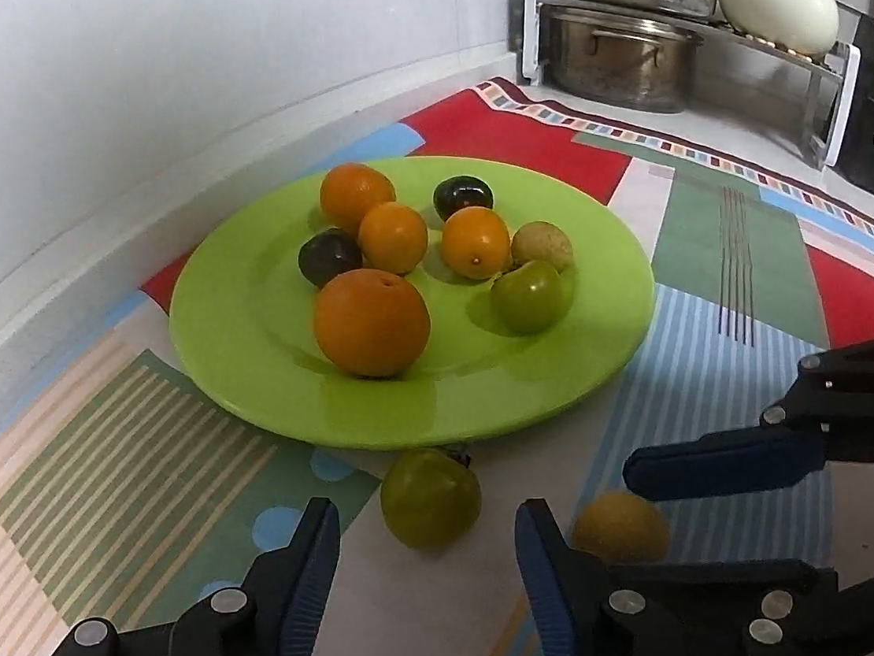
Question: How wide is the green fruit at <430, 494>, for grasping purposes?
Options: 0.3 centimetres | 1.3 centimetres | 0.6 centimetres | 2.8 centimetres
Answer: 2.8 centimetres

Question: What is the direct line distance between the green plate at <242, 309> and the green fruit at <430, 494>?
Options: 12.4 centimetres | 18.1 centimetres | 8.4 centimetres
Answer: 12.4 centimetres

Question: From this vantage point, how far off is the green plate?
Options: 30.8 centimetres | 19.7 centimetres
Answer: 19.7 centimetres

